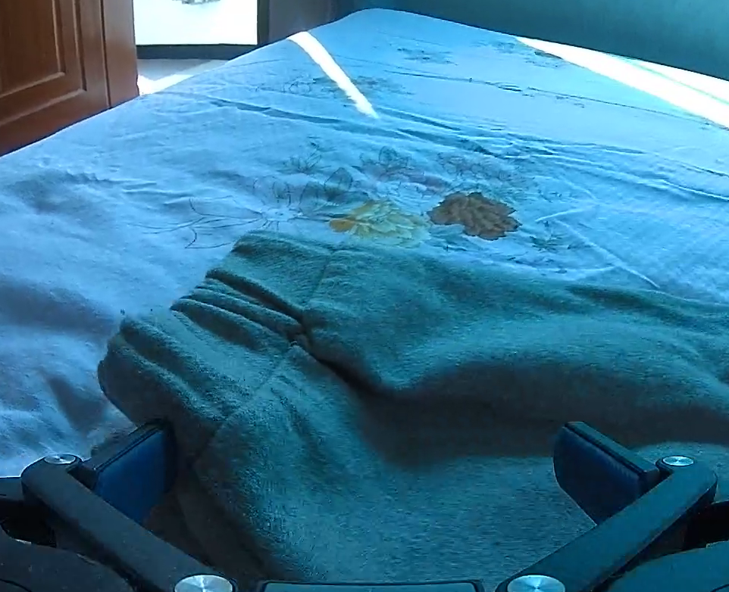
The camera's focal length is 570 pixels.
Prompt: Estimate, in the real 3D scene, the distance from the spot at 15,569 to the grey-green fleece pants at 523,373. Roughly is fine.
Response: 7 inches.

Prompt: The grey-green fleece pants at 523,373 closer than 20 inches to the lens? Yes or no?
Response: Yes.

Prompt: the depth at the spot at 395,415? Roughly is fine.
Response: 8 inches.

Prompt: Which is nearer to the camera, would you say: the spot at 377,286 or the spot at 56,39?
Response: The spot at 377,286.

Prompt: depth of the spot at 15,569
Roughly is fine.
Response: 2 inches.

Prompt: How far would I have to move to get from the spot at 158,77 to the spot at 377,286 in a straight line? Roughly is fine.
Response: 126 inches.

